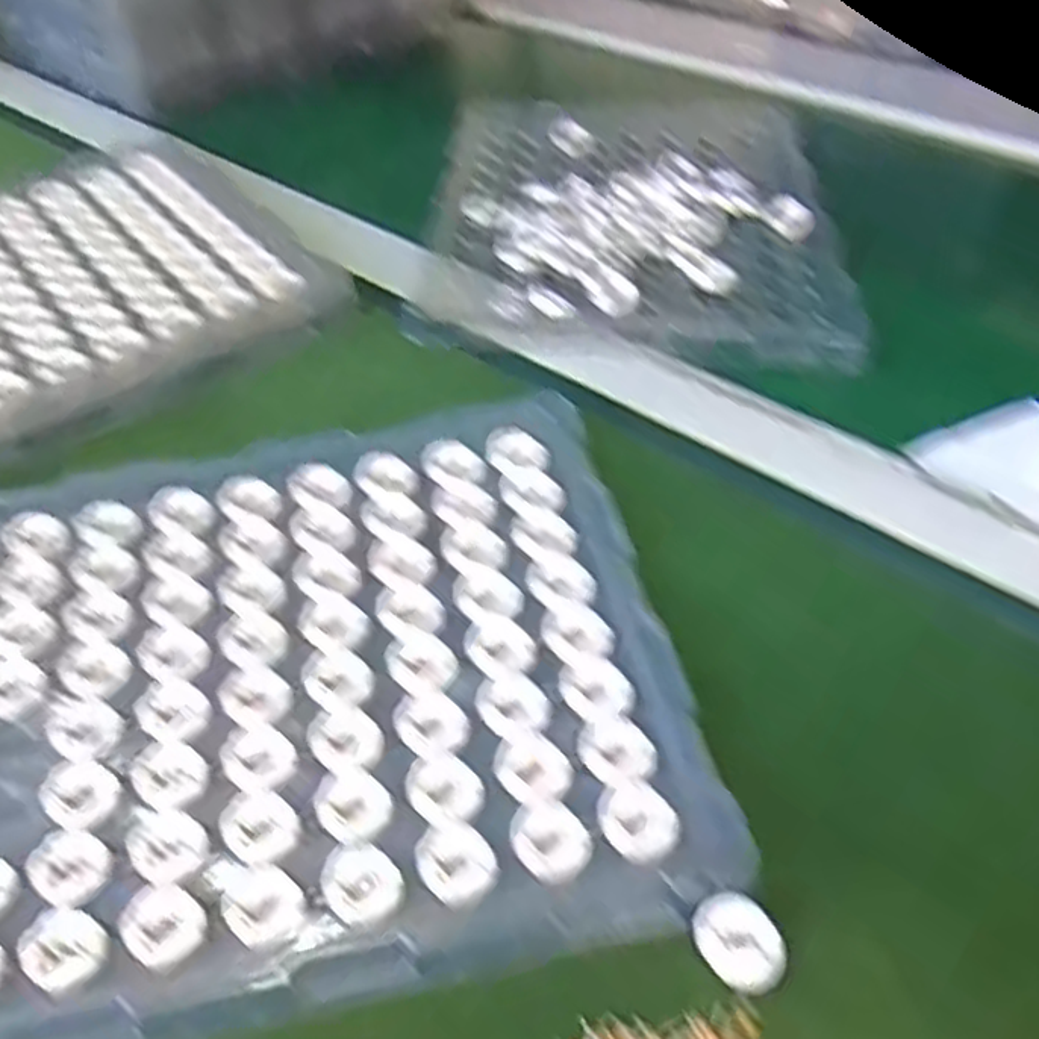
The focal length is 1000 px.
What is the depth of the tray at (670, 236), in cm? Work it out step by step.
Edges: (430, 242), (863, 298)
Real size ≈ 29.6 cm
Size in pixels = sqrt((863 - 430)^2 + (298 - 242)^2) = 437 px
Depth = focal length * real size / size in pixels = 1000 * 29.6 / 437 = 67.7 cm
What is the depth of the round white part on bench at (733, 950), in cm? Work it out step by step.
Edges: (705, 899), (772, 989)
Real size ≈ 3.5 cm
Size in pixels = sqrt((772 - 705)^2 + (989 - 899)^2) = 112 px
Depth = focal length * real size / size in pixels = 1000 * 3.5 / 112 = 31.2 cm
